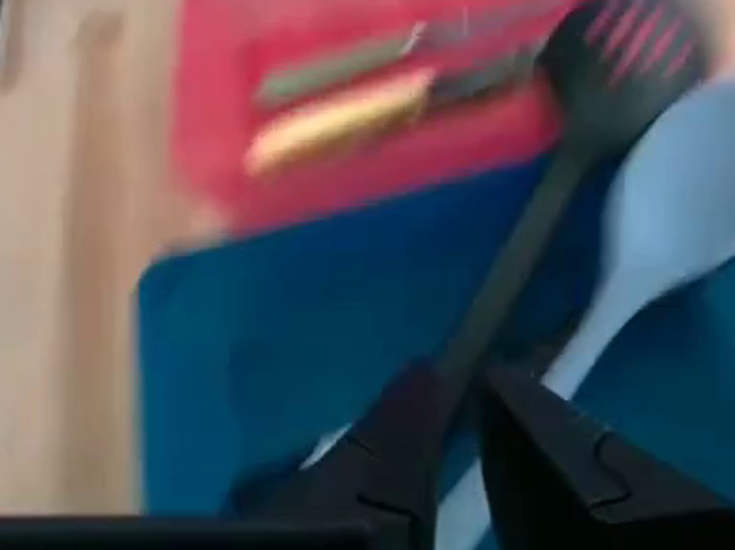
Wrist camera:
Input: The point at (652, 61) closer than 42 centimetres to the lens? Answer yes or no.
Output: yes
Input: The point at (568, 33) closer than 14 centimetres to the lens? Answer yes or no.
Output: no
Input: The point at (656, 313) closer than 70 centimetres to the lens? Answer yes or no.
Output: yes
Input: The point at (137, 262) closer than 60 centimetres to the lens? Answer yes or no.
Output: yes
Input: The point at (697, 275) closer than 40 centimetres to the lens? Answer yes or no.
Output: yes
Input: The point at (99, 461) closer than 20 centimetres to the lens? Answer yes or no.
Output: no
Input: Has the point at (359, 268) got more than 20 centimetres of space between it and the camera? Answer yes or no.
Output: yes
